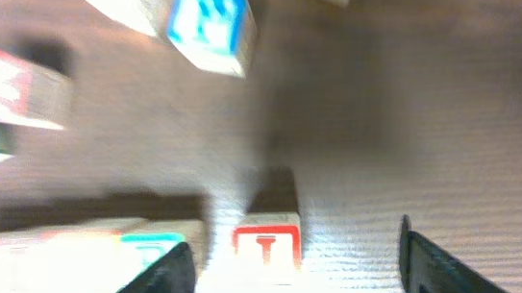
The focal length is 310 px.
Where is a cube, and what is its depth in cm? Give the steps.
Location: (28, 88)
Edge pixels: (22, 124), (30, 63)
Size in pixels = sqrt((30 - 22)^2 + (124 - 63)^2) = 62 px
Physical size ≈ 2.9 cm
Depth = focal length * physical size / size in pixels = 310 * 2.9 / 62 = 14.5 cm
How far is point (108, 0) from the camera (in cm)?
14.3
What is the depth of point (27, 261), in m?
0.140
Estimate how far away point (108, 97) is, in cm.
17.2
